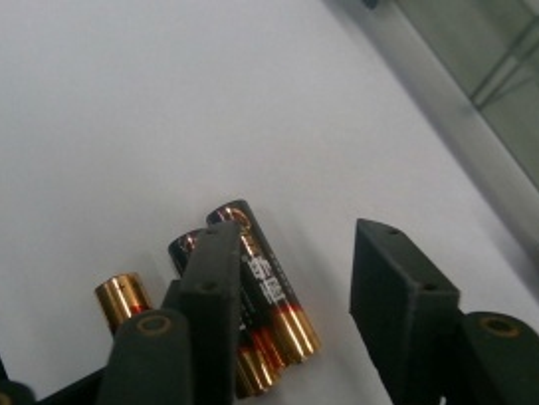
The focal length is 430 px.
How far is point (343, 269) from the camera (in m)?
0.135
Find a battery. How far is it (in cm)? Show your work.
Location: (264, 282)
Edges: (222, 207), (303, 360)
Size in pixels = √((303 − 222)² + (360 − 207)²) = 173 px
True size ≈ 4.7 cm
Depth = focal length × true size ÷ size in pixels = 430 × 4.7 ÷ 173 = 11.7 cm
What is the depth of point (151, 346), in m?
0.064
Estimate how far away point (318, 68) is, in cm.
14.7
